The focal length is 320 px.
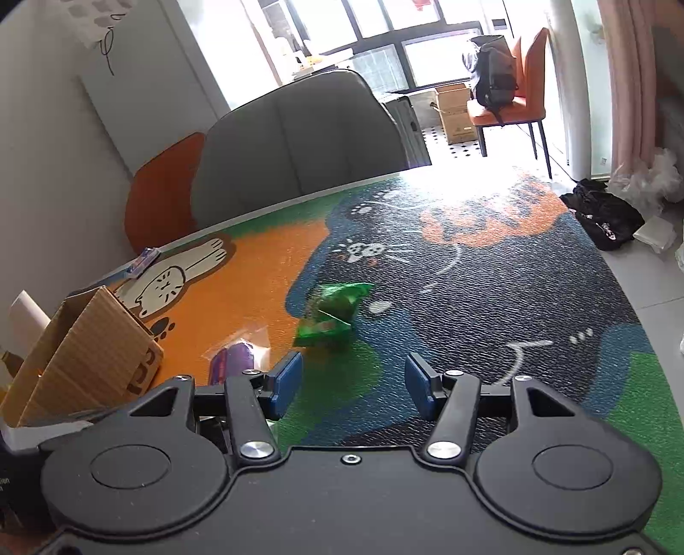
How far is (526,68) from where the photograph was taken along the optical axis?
1158mm

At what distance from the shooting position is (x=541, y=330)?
17.7cm

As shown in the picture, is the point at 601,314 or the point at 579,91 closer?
the point at 601,314

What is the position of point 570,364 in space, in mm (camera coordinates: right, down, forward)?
(129, 48, 152)

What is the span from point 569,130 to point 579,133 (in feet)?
0.224

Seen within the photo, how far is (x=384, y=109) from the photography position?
19.50 inches

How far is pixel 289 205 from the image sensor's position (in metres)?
0.460

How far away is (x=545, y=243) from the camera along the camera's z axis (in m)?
0.227

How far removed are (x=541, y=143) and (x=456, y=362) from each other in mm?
2064

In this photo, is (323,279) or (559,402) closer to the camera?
(559,402)

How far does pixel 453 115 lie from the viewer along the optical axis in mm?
2108

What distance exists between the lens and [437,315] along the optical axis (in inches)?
8.59

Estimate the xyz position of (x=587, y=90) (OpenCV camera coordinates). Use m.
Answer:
(1.159, -0.949, 1.025)

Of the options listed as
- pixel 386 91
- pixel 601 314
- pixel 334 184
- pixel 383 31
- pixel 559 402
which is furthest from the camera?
pixel 386 91

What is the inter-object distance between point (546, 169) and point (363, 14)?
83.79 inches

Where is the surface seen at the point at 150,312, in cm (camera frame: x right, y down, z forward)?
(-27.7, 4.0, 37.7)

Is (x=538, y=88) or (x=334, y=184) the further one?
(x=538, y=88)

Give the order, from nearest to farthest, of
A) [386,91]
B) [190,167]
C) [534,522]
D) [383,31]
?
1. [534,522]
2. [190,167]
3. [383,31]
4. [386,91]

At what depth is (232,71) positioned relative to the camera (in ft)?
2.655

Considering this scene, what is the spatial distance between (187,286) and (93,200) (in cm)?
88.1

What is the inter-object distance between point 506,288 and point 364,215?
0.624 feet

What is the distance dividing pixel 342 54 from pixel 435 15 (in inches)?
37.57

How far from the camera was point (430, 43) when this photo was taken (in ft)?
7.398
